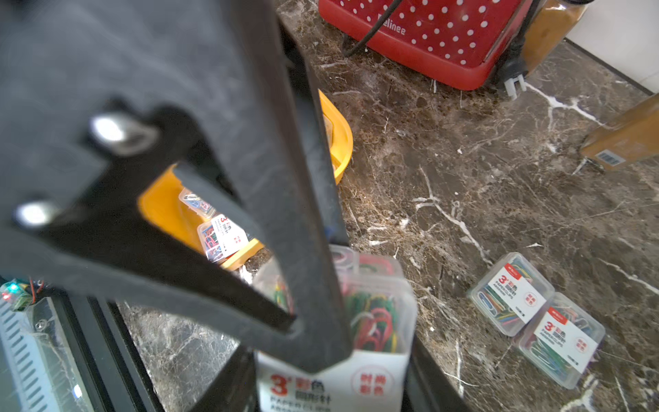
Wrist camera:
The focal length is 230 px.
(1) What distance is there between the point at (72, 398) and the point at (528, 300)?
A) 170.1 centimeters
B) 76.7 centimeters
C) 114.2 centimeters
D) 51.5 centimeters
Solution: D
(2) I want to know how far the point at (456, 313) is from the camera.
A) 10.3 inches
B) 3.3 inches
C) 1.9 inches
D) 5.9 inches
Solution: A
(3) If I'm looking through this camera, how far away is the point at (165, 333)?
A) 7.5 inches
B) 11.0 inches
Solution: B
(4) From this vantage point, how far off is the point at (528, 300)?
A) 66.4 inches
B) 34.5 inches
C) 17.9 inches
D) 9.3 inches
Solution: D
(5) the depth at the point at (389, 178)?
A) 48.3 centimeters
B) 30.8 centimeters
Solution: B
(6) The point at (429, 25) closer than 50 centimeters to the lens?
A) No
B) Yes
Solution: B
